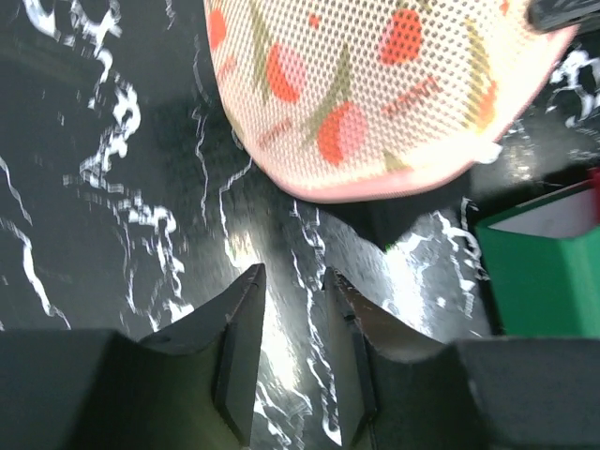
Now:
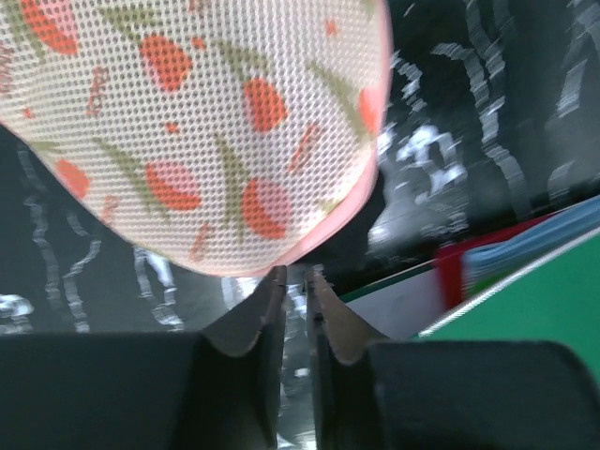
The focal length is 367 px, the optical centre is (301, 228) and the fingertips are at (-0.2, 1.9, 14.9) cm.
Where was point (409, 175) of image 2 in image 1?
[561, 98]
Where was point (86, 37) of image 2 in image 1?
out of view
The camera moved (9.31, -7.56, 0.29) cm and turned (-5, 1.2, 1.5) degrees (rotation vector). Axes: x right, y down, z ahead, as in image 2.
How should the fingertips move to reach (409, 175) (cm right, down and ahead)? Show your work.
Match in image 1: (561, 98)
Lens distortion: small
Corrected for the turn = (561, 98) rotated by (5, -1.2, -1.5) degrees = (555, 56)
Disparity in x = 555 - 409 = 146 px
Pixels from centre = 555 - 301 = 254 px
Depth = (focal length * move right - pixels from centre * move ahead) / disparity = (367 * 9.31 - 254 * 0.29) / 146 = (3416.77 - 73.66) / 146 = 3343.11 / 146 = 22.9 cm
Right of the camera = (x - centre x) * depth / focal length = (409 - 301) * 22.9 / 367 = 6.7 cm
Down from the camera = (y - centre y) * depth / focal length = (175 - 228) * 22.9 / 367 = -3.3 cm
Offset = (right, down, depth) - fingertips = (6.7, -3.3, 22.9) - (-0.2, 1.9, 14.9) = (6.9, -5.2, 8.0) cm
Is that point where the fingertips would close? no
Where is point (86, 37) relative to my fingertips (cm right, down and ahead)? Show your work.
Match in image 1: out of view, so can't triangulate
Depth ≈ 15.1 cm
Right of the camera ≈ -9.0 cm
Down from the camera ≈ -8.0 cm
Offset = (right, down, depth) - fingertips = (-9.0, -8.0, 15.1) - (-0.2, 1.9, 14.9) = (-8.8, -9.9, 0.2) cm
Is that point where the fingertips would close? no
